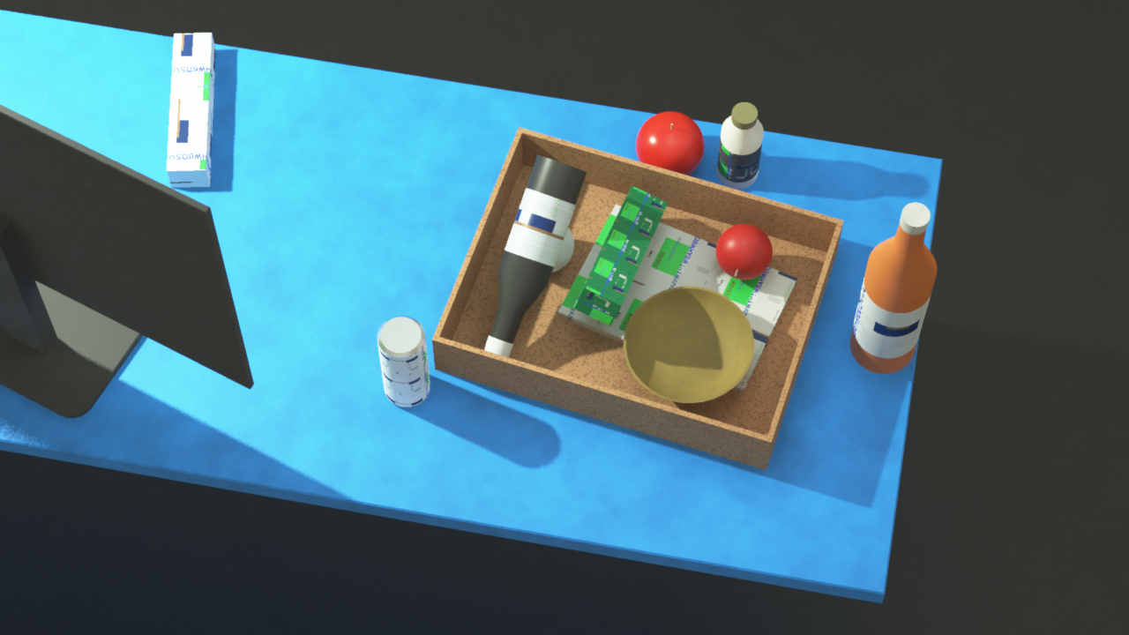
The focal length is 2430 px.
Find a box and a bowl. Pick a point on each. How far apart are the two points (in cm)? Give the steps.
Box: pixel (191, 110), depth ≈ 293.5 cm
Bowl: pixel (688, 344), depth ≈ 281.2 cm
Gap in the image plane ≈ 65.6 cm
Depth gap = 293.5 - 281.2 = 12.3 cm
Total distance = √(gap in the image plane² + depth gap²) = √(65.6² + 12.3²) = 66.7 cm
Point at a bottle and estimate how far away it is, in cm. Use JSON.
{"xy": [740, 147], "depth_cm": 285.1}
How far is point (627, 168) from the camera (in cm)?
287.1
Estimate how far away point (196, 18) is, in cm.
381.9
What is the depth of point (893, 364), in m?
2.797
